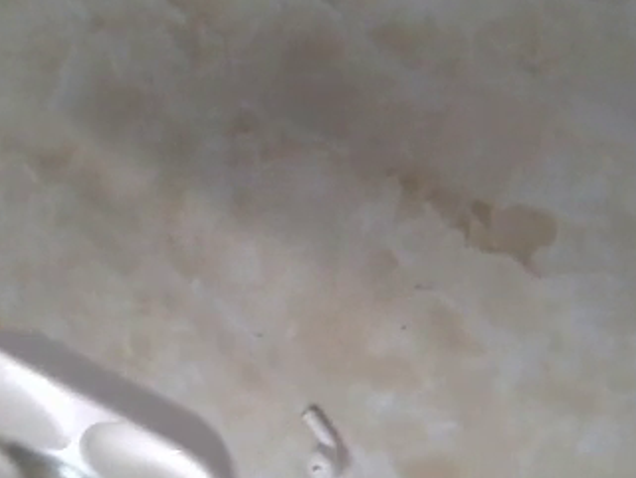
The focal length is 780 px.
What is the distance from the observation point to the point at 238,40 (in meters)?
0.423

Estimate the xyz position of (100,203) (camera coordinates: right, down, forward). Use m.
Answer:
(-0.121, -0.020, 0.428)

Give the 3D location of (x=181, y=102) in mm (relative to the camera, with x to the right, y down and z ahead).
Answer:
(-75, -74, 426)

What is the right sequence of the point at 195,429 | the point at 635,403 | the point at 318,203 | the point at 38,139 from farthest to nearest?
the point at 38,139 > the point at 318,203 > the point at 635,403 > the point at 195,429

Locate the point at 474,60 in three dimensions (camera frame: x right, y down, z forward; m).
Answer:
(0.074, -0.084, 0.377)

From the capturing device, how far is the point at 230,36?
1.393ft

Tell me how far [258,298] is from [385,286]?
0.210 ft

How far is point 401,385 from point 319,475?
0.056 meters

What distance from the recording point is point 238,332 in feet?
1.257

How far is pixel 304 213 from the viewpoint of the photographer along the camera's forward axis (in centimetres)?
38.7

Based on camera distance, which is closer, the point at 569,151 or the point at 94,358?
the point at 569,151

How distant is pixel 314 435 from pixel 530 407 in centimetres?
9.8

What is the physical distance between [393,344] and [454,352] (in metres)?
0.028

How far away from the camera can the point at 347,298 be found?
0.369m

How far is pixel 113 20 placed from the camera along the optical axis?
454 millimetres

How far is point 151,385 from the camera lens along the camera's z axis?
392 millimetres

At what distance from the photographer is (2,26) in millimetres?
483

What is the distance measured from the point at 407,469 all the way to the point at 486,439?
0.037 m

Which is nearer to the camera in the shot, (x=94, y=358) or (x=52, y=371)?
(x=52, y=371)

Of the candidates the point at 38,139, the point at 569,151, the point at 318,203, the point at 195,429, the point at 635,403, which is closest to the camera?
the point at 195,429

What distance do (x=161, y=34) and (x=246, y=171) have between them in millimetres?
103

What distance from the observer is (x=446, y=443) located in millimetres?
339
